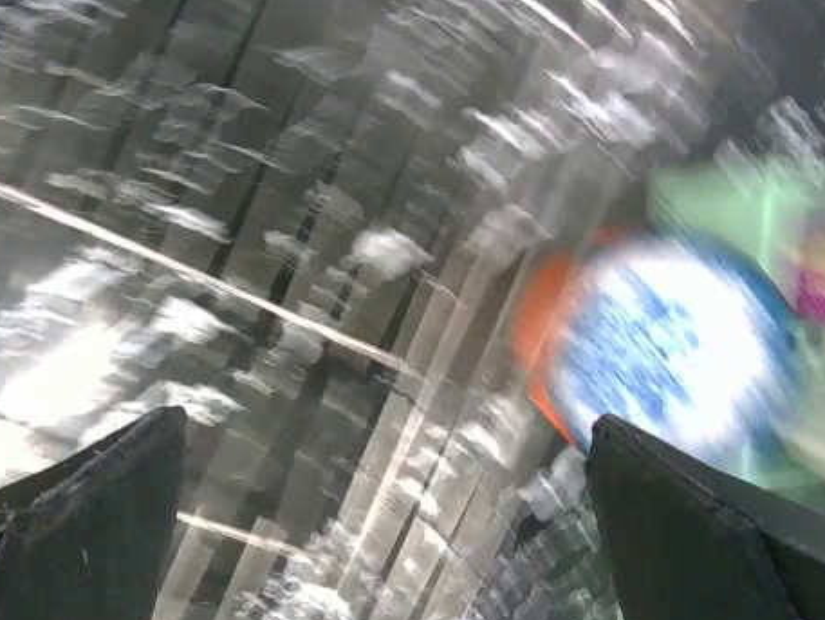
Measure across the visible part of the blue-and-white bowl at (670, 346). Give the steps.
True span ~ 12.6 cm
Edge pixels: (547, 327), (796, 368)
Span in the image = sqrt((796 - 547)**2 + (368 - 327)**2) = 252 px
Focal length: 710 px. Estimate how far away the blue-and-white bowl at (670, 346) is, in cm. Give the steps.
Depth = focal length * true span / span in the image = 710 * 12.6 / 252 = 35.5 cm
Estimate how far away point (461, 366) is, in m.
0.40
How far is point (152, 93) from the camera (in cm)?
33.0
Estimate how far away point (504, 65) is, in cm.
38.2
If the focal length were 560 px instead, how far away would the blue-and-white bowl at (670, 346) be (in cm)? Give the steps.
Depth = focal length * true span / span in the image = 560 * 12.6 / 252 = 28.0 cm
